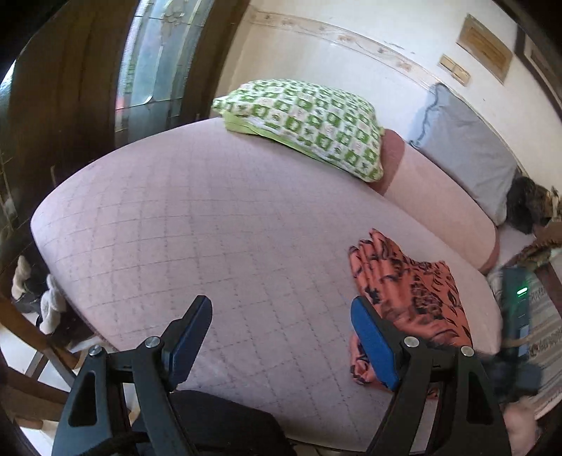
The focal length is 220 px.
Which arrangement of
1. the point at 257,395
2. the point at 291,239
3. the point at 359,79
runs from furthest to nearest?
the point at 359,79
the point at 291,239
the point at 257,395

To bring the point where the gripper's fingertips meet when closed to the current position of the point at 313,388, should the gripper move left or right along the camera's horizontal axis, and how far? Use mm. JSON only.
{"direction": "right", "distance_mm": 35}

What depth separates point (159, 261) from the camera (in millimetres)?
225

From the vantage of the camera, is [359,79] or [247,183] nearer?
[247,183]

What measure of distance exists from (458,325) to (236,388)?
1.160 feet

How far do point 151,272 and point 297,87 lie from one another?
561 millimetres

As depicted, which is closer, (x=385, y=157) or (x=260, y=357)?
(x=260, y=357)

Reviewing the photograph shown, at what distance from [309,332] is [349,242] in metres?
0.204

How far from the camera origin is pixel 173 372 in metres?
0.061

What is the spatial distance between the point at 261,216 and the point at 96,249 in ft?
0.817

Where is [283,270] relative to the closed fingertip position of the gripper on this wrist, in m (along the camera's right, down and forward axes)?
(0.003, 0.006, 0.160)

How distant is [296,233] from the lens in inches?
13.77

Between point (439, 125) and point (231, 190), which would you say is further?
point (439, 125)

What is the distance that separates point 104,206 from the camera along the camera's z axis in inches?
9.12

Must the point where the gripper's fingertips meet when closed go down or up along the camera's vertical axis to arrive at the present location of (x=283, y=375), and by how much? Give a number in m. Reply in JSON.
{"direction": "down", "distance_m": 0.108}

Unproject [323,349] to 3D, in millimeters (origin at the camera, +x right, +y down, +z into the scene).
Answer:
(50, 131, 233)

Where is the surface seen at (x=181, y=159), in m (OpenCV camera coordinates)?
(-0.190, -0.154, 0.363)

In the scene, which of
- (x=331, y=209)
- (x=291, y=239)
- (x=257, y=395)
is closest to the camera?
(x=257, y=395)

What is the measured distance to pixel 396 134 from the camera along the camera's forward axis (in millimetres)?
622

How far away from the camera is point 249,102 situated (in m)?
0.465

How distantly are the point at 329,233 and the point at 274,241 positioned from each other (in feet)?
0.379

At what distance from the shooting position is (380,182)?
0.660 metres

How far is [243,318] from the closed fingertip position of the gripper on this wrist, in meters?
0.115

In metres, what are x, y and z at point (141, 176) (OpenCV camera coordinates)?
(-0.232, -0.105, 0.295)

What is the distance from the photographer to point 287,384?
190 mm

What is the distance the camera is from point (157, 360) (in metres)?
0.063

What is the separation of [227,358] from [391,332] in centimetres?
16.7
